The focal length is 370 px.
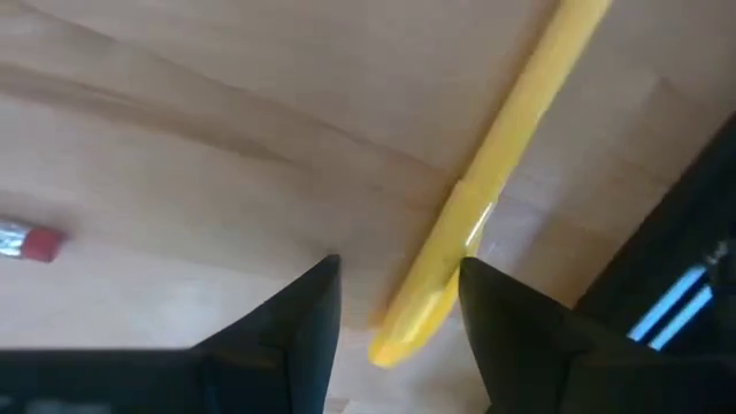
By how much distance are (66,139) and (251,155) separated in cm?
3.8

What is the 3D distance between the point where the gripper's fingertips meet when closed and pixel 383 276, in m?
0.008

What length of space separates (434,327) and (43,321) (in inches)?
4.39

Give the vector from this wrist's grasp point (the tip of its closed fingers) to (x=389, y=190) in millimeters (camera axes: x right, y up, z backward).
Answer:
(-5, 23, 10)

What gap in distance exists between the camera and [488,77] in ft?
0.292

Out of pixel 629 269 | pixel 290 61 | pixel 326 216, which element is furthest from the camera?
pixel 629 269

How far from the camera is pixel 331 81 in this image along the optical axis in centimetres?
8.2

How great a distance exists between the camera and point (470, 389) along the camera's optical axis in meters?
0.149

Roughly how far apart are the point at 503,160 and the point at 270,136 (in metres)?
0.059

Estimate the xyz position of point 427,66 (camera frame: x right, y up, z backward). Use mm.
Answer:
(13, 32, -85)

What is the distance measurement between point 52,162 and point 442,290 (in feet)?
0.336

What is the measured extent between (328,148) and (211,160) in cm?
2.7

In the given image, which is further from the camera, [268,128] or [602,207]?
[602,207]

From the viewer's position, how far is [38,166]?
3.17 inches

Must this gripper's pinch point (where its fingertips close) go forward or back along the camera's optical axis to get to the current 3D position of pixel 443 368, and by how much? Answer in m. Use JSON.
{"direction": "forward", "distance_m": 0.030}

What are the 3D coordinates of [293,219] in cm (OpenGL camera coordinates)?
(-2.0, -0.3, -9.8)

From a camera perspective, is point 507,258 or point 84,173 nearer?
point 84,173

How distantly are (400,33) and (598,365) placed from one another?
0.231 ft

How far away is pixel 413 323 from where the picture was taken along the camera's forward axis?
0.378ft

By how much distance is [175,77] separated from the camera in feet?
0.251

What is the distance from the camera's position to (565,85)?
9.3 cm

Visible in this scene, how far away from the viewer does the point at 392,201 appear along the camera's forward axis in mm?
101

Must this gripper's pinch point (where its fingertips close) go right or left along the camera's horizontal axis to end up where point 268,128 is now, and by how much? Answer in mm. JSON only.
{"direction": "left", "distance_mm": 33}

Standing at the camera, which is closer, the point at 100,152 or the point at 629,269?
the point at 100,152

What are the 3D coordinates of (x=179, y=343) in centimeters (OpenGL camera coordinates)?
(-5.7, -4.1, -11.1)

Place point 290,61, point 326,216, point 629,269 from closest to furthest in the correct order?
1. point 290,61
2. point 326,216
3. point 629,269

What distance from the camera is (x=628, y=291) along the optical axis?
125 millimetres
